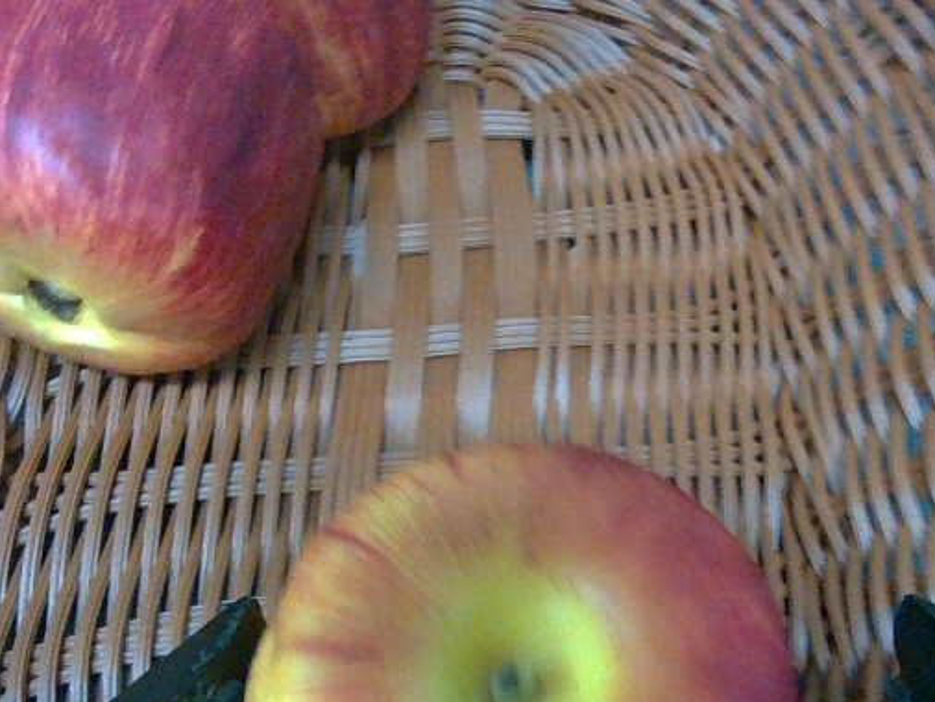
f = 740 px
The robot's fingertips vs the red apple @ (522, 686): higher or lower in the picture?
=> higher
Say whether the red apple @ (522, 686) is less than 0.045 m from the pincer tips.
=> yes
